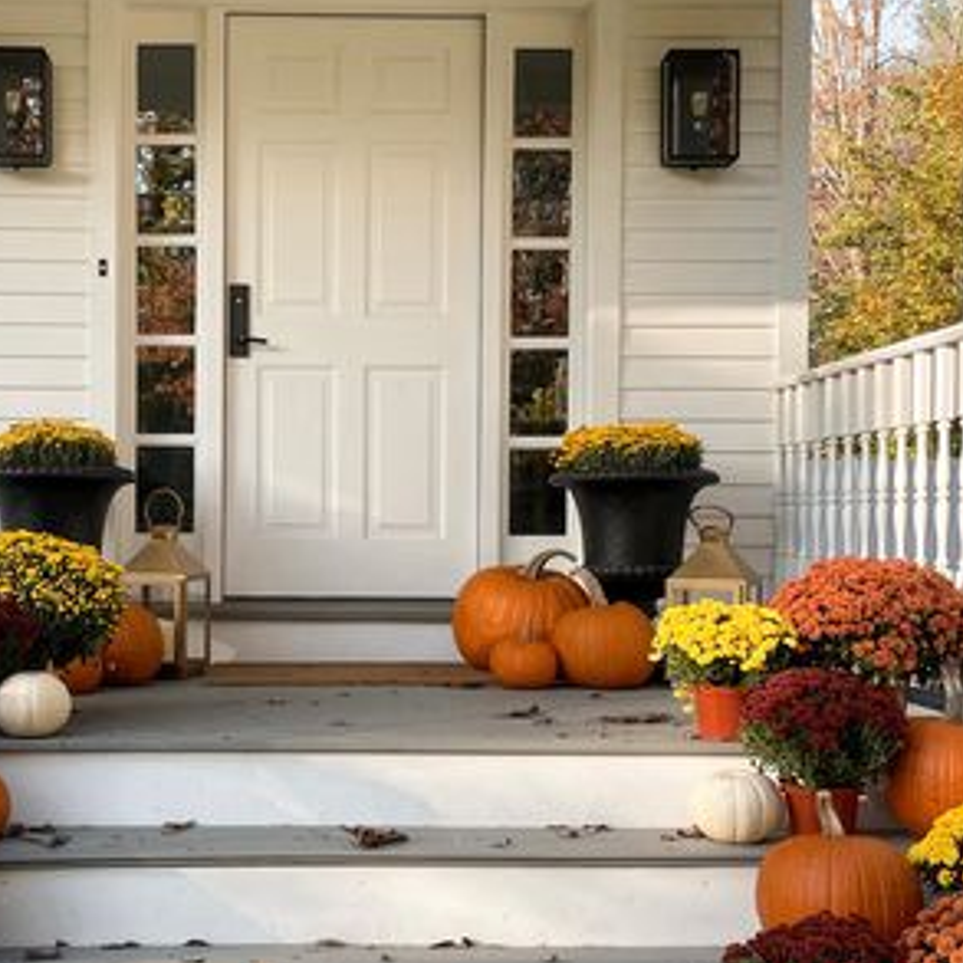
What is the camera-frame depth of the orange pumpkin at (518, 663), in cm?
402.0
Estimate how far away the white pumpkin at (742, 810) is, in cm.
300.6
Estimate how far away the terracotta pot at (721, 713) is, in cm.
330.5
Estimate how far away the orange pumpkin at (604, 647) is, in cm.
396.7
